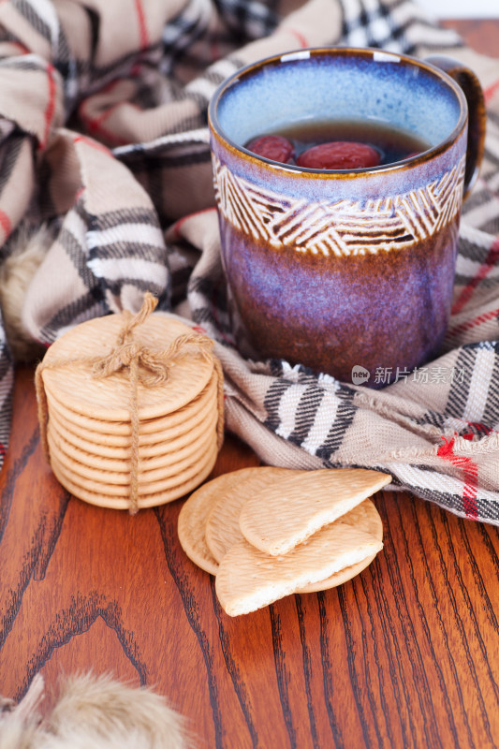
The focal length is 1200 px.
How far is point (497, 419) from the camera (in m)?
0.428
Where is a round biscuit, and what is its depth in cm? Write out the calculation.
Pixel: (118, 382)
Edges: (43, 371), (212, 369)
Size in pixels = sqrt((212 - 43)**2 + (371 - 369)**2) = 169 px
True size ~ 5.7 cm
Distance = focal length * true size / size in pixels = 1200 * 5.7 / 169 = 40.5 cm
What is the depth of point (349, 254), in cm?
39.8
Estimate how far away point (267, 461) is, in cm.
43.4
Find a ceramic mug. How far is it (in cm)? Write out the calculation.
Pixel: (346, 222)
Edges: (335, 376), (355, 51)
Size in pixels = sqrt((355 - 335)**2 + (376 - 51)**2) = 326 px
True size ~ 11.3 cm
Distance = focal length * true size / size in pixels = 1200 * 11.3 / 326 = 41.6 cm
